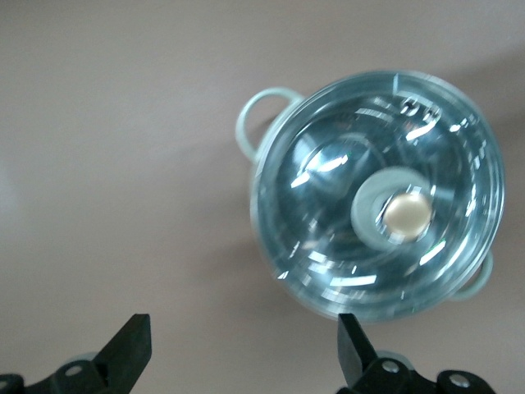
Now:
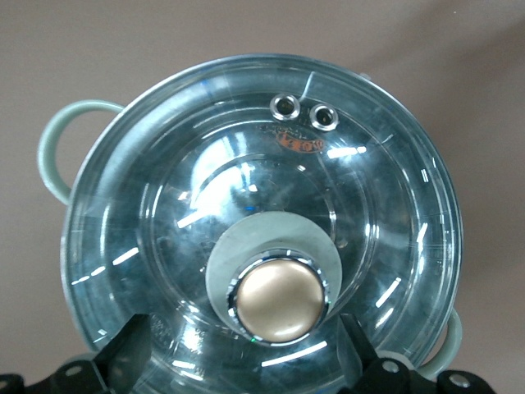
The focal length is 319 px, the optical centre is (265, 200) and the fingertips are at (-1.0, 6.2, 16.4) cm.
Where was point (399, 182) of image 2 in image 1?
[460, 160]
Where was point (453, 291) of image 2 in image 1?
[493, 234]
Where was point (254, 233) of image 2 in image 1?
[386, 180]
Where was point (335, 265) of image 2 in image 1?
[430, 199]
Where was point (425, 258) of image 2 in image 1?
[477, 201]
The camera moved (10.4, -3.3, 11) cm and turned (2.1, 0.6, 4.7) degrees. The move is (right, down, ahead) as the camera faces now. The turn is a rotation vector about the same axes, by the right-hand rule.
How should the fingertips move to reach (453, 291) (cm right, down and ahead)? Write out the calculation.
In image 1: (493, 234)
Lens distortion: small
Corrected for the turn = (493, 234) rotated by (-2.1, -0.6, -4.7) degrees = (491, 227)
Disparity in y = 227 - 291 = -64 px
Pixels from centre = 227 - 200 = 27 px
Depth = (focal length * move down - pixels from centre * move ahead) / disparity = (319 * (-3.3) - 27 * 11) / (-64) = (-1052.7 - 297) / (-64) = -1349.7 / (-64) = 21.1 cm
Right of the camera ~ 12.6 cm
Down from the camera ~ 6.1 cm
Offset = (right, down, depth) - fingertips = (12.6, 6.1, 21.1) - (-1.0, 6.2, 16.4) = (13.6, -0.1, 4.7) cm
Between the fingers? no
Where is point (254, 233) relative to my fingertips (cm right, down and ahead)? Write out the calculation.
In image 1: (386, 180)
Lens distortion: small
Corrected for the turn = (386, 180) rotated by (-2.1, -0.6, -4.7) degrees = (380, 182)
Disparity in x = 380 - 254 = 126 px
Pixels from centre = 380 - 265 = 115 px
Depth = (focal length * move right - pixels from centre * move ahead) / disparity = (319 * 10.4 - 115 * 11) / 126 = (3317.6 - 1265) / 126 = 2052.6 / 126 = 16.3 cm
Right of the camera = (x - centre x) * depth / focal length = (254 - 265) * 16.3 / 319 = -0.6 cm
Down from the camera = (y - centre y) * depth / focal length = (233 - 200) * 16.3 / 319 = 1.7 cm
Offset = (right, down, depth) - fingertips = (-0.6, 1.7, 16.3) - (-1.0, 6.2, 16.4) = (0.4, -4.5, -0.1) cm
Between the fingers? no
